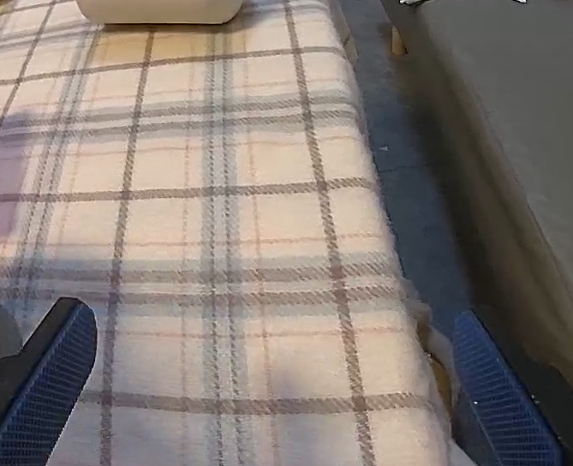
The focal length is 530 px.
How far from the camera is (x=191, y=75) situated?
29.6 centimetres

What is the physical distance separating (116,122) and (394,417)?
0.21 meters

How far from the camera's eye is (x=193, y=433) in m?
0.18

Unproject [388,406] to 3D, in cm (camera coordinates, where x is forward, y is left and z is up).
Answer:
(18.1, -3.6, -6.3)

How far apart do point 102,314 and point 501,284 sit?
0.45m

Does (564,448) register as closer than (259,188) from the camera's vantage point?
Yes

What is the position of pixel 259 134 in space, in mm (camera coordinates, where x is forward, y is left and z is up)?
(263, 14, 49)

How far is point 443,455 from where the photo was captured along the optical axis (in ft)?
0.57

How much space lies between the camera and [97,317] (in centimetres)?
20.9

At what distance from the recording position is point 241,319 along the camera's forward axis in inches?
8.09

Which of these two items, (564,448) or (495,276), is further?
(495,276)

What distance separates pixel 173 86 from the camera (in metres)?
0.29

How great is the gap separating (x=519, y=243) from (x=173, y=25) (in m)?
0.38

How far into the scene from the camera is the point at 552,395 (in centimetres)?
8.0

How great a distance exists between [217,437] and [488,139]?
0.47 meters

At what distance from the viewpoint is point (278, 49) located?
0.999 feet

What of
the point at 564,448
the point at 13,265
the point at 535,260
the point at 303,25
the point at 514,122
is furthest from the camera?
the point at 514,122

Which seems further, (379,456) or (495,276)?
(495,276)

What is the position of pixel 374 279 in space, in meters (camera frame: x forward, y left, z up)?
(0.212, -0.035, -0.019)

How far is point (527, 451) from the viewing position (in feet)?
0.25

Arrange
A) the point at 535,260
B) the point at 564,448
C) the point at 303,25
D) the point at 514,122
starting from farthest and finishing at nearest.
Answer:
1. the point at 514,122
2. the point at 535,260
3. the point at 303,25
4. the point at 564,448

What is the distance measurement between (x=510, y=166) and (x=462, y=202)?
13.1 cm

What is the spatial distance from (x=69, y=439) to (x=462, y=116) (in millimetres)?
551
